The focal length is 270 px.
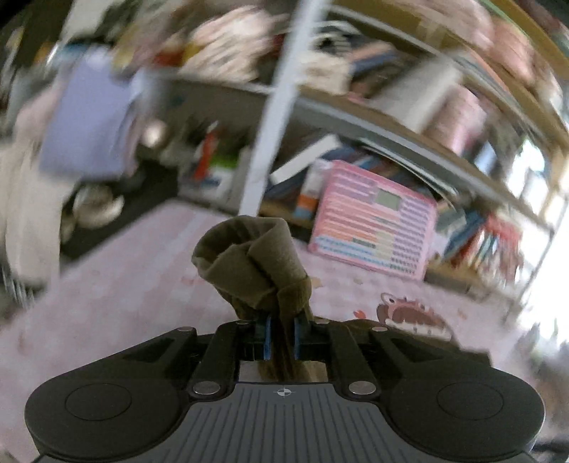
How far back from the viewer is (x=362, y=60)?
468 millimetres

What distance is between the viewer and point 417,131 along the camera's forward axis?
0.469 metres

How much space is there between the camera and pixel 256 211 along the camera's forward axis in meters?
0.588

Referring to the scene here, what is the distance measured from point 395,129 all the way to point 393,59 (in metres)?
0.180

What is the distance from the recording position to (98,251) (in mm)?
340

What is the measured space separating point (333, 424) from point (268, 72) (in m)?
0.589

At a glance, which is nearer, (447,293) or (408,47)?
(408,47)

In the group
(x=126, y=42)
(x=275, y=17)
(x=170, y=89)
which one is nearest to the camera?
(x=275, y=17)

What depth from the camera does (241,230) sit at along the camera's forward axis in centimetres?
14.0

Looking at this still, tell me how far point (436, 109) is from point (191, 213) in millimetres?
602

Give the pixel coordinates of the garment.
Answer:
(256, 267)

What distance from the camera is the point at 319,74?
46.4cm

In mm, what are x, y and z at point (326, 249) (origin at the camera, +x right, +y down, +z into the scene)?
(88, 8, 561)

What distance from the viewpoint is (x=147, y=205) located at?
18.92 inches

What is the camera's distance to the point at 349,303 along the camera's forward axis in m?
0.441

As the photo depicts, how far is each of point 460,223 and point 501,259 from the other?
0.203 metres

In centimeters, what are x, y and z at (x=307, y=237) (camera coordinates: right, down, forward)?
(5.1, -1.9, 61.9)

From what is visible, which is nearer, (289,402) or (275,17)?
(289,402)
